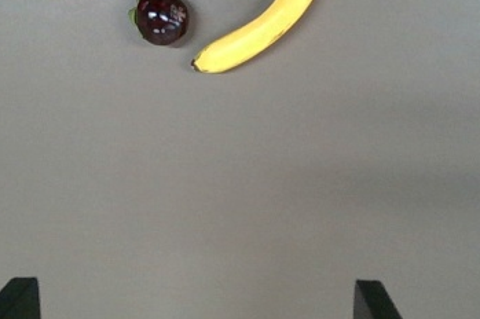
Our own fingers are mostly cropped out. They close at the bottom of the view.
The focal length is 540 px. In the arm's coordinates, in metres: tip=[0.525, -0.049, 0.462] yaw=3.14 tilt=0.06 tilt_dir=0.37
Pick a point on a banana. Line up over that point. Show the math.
Banana: at (242, 44)
Going straight down, the gripper lands at: (245, 114)
Error right in the image ≈ 0.000 m
Error up in the image ≈ 0.082 m
Image right, in the arm's axes = (cos(yaw), sin(yaw)) = (cos(3.14), sin(3.14)) = (-1.000, 0.002)
Image up, in the arm's axes = (-sin(yaw), cos(yaw)) = (-0.002, -1.000)
Move = error right × image right + error up × image up = 0.000 × (-1.000, 0.002) + 0.082 × (-0.002, -1.000) = (0.000, -0.082) m
Goal = tip + move = (0.525, -0.049) + (0.000, -0.082) = (0.525, -0.131) m
Length of the move = √(0.000² + (-0.082)²) = 0.082 m
Lined up to begin with (within 0.02 m)? 0.082 ≥ 0.02, so no
